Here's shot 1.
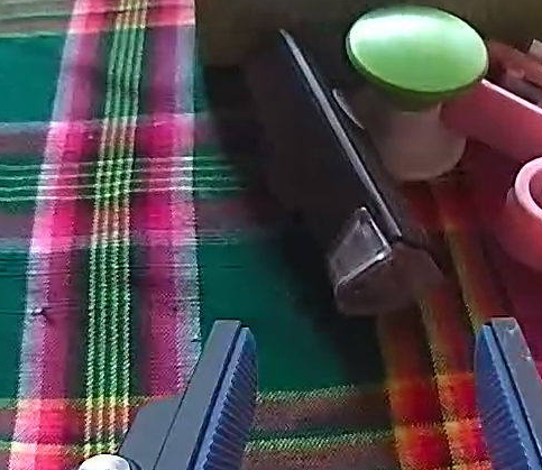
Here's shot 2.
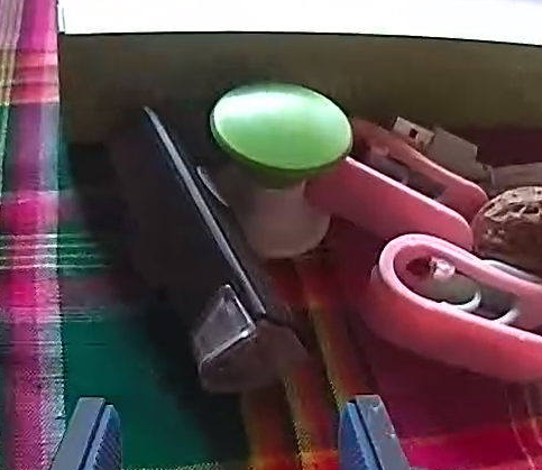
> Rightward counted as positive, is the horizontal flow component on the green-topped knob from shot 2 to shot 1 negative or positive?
positive
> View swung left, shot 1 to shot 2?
no
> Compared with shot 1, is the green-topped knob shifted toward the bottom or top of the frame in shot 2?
bottom
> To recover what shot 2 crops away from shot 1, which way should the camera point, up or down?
down
